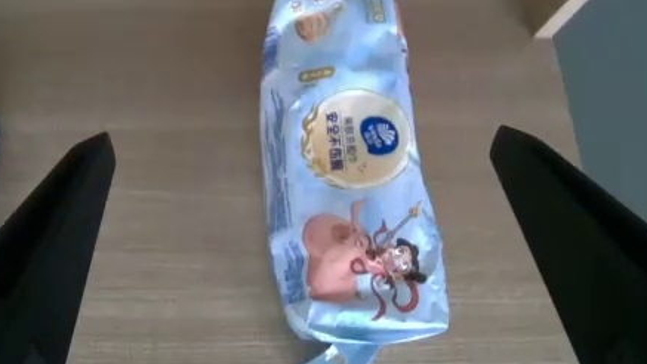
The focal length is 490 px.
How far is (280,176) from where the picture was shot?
267 mm

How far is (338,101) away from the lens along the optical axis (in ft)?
0.874

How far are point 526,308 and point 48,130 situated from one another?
36.4 centimetres

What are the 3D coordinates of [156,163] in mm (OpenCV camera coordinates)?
(-122, -13, 343)

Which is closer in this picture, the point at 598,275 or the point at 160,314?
the point at 598,275

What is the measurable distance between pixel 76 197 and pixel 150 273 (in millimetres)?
248

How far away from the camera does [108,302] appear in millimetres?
313

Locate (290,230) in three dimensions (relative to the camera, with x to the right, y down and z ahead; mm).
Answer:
(-18, 25, 254)

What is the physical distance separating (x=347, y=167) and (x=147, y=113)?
178 mm

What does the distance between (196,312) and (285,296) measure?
0.094 m

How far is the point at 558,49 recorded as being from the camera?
1.566 feet

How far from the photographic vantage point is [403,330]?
0.775 ft

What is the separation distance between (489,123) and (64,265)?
356 mm

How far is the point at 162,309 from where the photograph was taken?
0.318 m

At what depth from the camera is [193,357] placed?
12.32 inches

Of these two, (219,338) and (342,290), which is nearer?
(342,290)

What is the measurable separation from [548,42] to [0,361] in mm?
447

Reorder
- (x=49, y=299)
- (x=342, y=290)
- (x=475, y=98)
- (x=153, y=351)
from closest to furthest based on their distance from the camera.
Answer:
(x=49, y=299)
(x=342, y=290)
(x=153, y=351)
(x=475, y=98)

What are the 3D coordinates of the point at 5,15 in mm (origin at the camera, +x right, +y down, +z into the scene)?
(-256, -135, 359)

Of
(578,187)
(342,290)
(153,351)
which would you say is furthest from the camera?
(153,351)

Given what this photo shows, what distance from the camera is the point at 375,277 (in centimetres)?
24.2

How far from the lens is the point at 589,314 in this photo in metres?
0.096

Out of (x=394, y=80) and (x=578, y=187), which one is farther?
(x=394, y=80)
